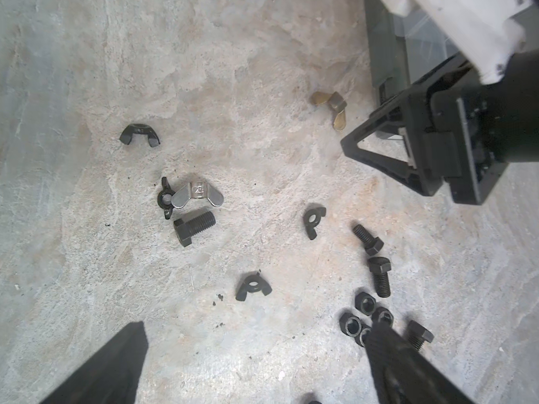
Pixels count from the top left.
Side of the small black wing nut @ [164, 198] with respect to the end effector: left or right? left
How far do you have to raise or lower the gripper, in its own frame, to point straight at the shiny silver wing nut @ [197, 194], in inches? 1.7 in down
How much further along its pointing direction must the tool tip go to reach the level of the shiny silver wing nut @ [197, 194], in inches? 7.0 in
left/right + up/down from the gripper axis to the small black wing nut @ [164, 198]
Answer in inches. 3.7 in left, 2.0 in down
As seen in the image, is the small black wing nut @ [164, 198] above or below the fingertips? above
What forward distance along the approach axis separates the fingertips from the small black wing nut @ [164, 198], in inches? 7.2 in
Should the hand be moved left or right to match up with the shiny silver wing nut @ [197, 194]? left
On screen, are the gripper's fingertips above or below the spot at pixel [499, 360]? above
